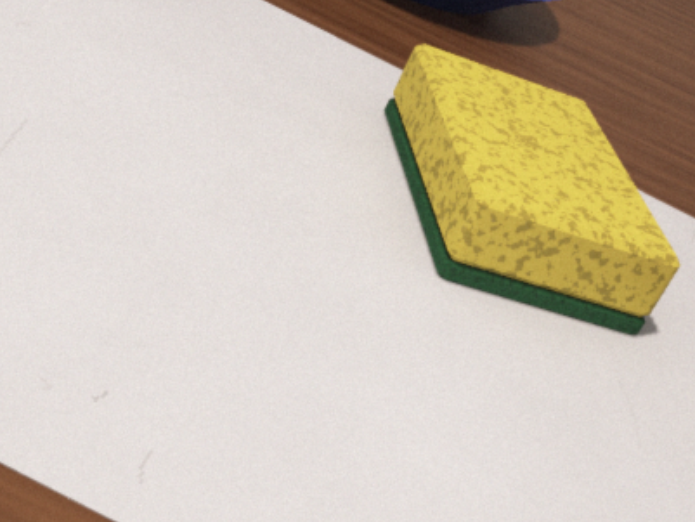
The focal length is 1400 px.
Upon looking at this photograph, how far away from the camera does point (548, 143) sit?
41.9cm

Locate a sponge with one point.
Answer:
(526, 193)

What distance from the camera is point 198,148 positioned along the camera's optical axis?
383 millimetres

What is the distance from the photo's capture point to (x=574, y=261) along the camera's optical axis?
0.380m

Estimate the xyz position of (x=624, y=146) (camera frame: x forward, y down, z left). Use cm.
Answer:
(53.0, -4.4, -10.6)

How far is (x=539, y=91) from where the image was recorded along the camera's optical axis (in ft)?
1.494

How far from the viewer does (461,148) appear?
38.9cm

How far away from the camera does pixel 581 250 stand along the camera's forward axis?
0.378 meters

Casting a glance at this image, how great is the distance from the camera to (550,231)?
373 millimetres

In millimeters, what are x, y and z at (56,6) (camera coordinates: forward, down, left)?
(421, -77, 88)

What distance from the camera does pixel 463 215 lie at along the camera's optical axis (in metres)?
0.372

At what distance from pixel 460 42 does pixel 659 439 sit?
23.8cm
